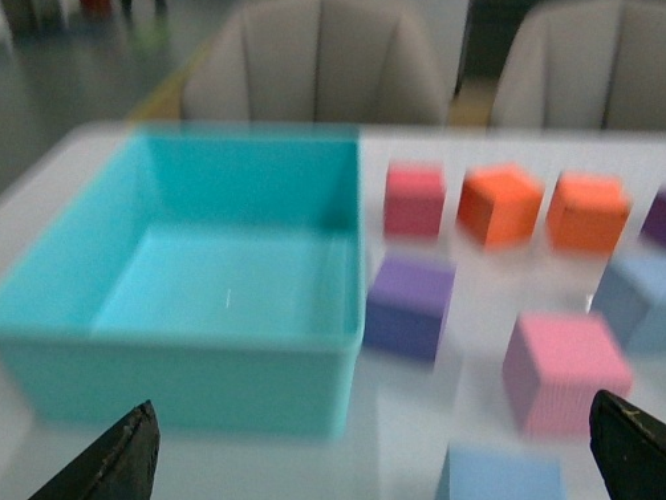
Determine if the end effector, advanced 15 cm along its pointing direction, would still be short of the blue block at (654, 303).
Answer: Yes.
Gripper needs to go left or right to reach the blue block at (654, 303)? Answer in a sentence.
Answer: With respect to the fingers, the blue block at (654, 303) is located on the right.
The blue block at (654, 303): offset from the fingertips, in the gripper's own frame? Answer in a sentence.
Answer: Move 25.0 cm to the right, 14.0 cm down and 25.7 cm forward.
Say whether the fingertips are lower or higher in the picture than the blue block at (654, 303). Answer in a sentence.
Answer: The fingertips are lower in the picture.
